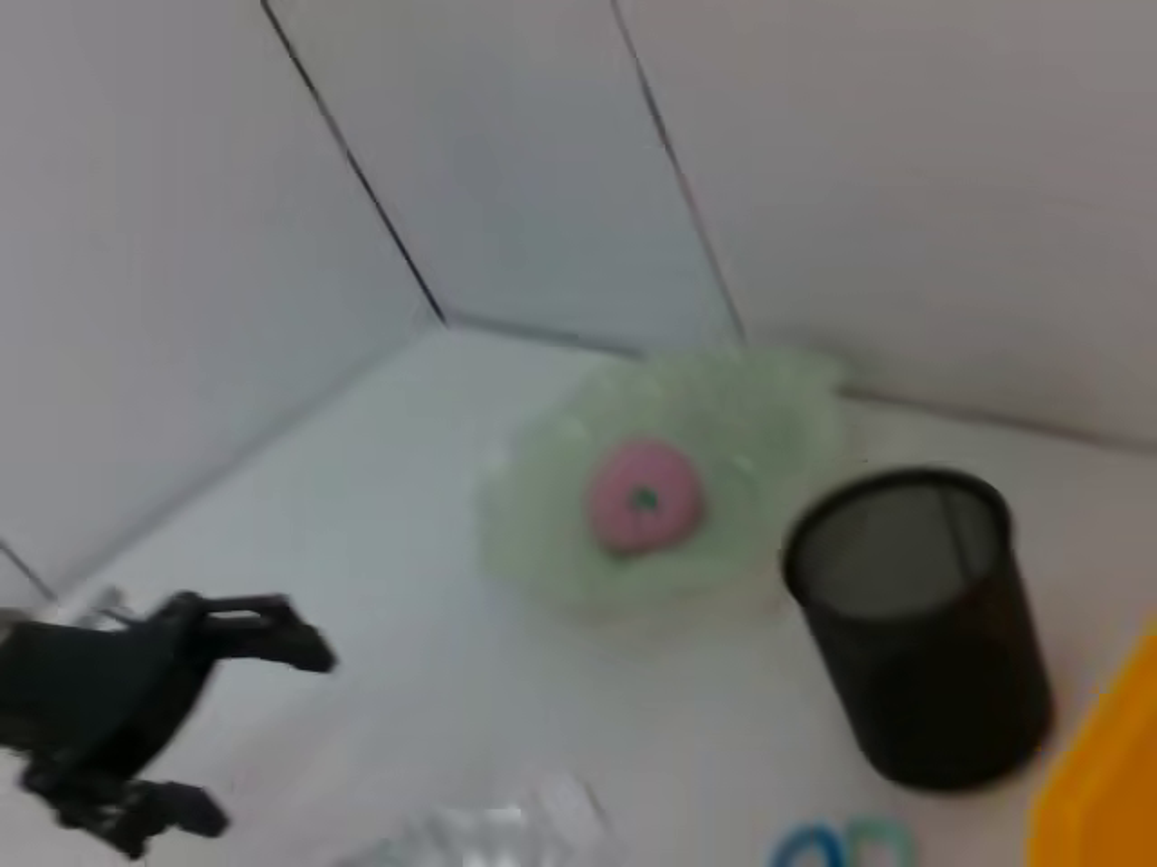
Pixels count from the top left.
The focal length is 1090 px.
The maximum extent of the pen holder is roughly 12 centimeters.
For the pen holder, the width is 8 centimeters.
